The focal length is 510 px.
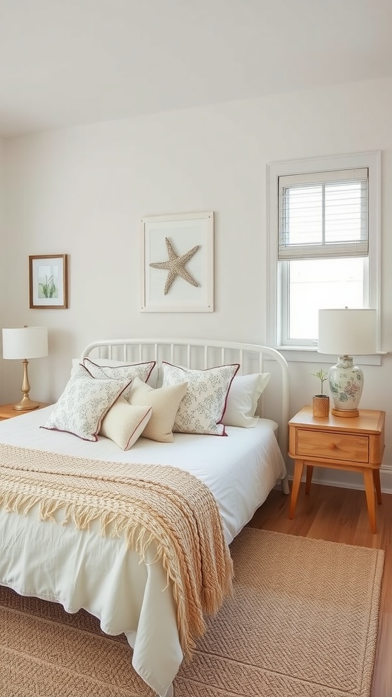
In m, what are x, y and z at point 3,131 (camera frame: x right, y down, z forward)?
(-1.60, -1.80, 4.25)

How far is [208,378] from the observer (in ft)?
10.1

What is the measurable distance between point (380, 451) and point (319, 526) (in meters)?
0.55

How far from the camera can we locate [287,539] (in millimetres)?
2721

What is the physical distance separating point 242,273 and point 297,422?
118cm

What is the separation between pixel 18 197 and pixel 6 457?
9.14 feet

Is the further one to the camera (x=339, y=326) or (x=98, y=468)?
(x=339, y=326)

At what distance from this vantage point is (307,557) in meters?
2.52

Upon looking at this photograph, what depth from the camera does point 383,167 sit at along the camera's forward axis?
3191 millimetres

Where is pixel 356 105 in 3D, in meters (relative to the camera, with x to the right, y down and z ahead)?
(1.01, -1.54, 3.24)

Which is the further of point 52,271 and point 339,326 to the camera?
point 52,271

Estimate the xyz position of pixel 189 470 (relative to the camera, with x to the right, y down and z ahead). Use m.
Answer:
(-0.03, 0.54, 2.24)

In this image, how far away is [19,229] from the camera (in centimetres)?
440

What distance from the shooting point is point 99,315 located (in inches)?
162

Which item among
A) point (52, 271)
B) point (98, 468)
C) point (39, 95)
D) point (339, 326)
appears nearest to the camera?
point (98, 468)

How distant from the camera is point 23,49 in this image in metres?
2.86

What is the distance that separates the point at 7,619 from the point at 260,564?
3.75 ft

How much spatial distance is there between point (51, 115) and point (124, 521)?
3.30m

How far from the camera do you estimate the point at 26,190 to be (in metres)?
4.34

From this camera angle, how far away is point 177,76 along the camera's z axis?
124 inches

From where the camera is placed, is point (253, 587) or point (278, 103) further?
point (278, 103)

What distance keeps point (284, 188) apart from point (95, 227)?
153cm

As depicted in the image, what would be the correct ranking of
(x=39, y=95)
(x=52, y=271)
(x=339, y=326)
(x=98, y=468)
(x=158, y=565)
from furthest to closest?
(x=52, y=271), (x=39, y=95), (x=339, y=326), (x=98, y=468), (x=158, y=565)
